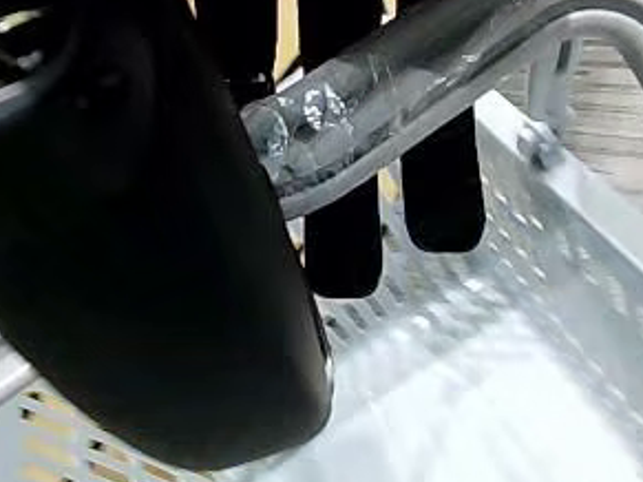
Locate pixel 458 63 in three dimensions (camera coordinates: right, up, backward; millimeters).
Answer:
(20, 27, -98)

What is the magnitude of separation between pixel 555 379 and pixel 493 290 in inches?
2.28

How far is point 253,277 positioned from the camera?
0.227 feet

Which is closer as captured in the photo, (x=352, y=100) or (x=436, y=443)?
(x=352, y=100)

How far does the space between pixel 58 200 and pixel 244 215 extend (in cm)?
1.9

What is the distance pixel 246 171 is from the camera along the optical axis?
0.07m

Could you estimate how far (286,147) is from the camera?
98 millimetres

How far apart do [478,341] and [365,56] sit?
0.32 m

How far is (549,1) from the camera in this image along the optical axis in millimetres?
99

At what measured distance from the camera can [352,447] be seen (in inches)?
15.50

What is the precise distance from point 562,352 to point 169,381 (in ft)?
1.07

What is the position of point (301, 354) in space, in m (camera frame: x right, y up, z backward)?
(-0.003, -0.013, -0.081)

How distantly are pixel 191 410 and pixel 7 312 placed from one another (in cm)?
2.5

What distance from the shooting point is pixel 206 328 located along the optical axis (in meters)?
0.07

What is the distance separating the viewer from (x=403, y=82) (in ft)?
0.32

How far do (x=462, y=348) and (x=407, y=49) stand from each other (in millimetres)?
319

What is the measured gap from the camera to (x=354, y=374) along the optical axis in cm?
41.3

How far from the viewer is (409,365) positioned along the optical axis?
40.3 centimetres

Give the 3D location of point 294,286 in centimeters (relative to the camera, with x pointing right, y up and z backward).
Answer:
(-0.3, -0.5, -7.6)
